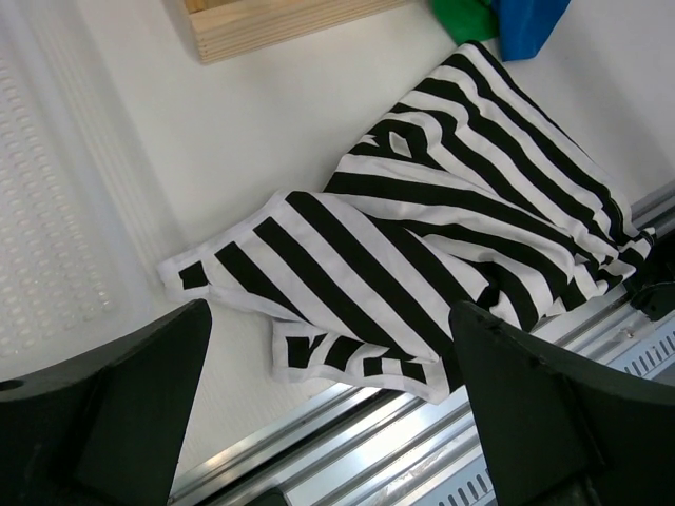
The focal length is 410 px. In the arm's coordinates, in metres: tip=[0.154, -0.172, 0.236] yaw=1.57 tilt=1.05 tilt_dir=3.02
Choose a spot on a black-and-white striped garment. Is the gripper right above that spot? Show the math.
Black-and-white striped garment: at (465, 199)
Where the gripper would land: (289, 319)
Gap right in the image ≈ 0.146 m
Gap up in the image ≈ 0.103 m
Image right, in the arm's axes = (cos(yaw), sin(yaw)) = (cos(1.57), sin(1.57)) = (0.001, 1.000)
Image up, in the arm's axes = (-sin(yaw), cos(yaw)) = (-1.000, 0.001)
Move = gap right * image right + gap up * image up = 0.146 * (0.001, 1.000) + 0.103 * (-1.000, 0.001) = (-0.103, 0.146) m
New position = tip + move = (0.154, -0.172) + (-0.103, 0.146) = (0.051, -0.026) m
Distance to move = sqrt((-0.103)^2 + 0.146^2) = 0.179 m
Lined up (within 0.02 m)? 0.179 >= 0.02, so no
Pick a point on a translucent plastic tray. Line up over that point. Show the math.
Translucent plastic tray: at (74, 289)
Where the gripper would land: (289, 319)
Gap right in the image ≈ -0.177 m
Gap up in the image ≈ 0.023 m
Image right, in the arm's axes = (cos(yaw), sin(yaw)) = (cos(1.57), sin(1.57)) = (0.001, 1.000)
Image up, in the arm's axes = (-sin(yaw), cos(yaw)) = (-1.000, 0.001)
Move = gap right * image right + gap up * image up = -0.177 * (0.001, 1.000) + 0.023 * (-1.000, 0.001) = (-0.023, -0.177) m
New position = tip + move = (0.154, -0.172) + (-0.023, -0.177) = (0.131, -0.349) m
Distance to move = sqrt((-0.023)^2 + (-0.177)^2) = 0.178 m
Lined up before the move (within 0.02 m)? 0.178 >= 0.02, so no
